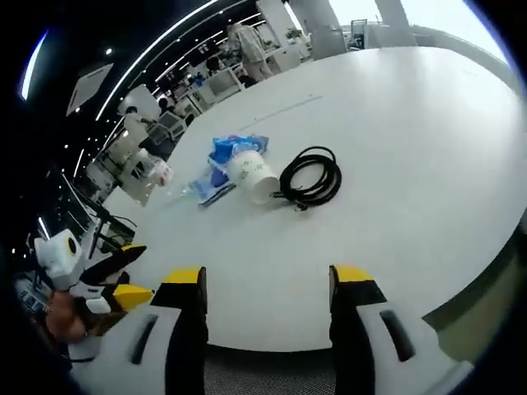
**Question:** I'm about to grab the paper cup near column 248, row 170. How wide is it? A rough figure will do.
**Answer:** about 5 cm

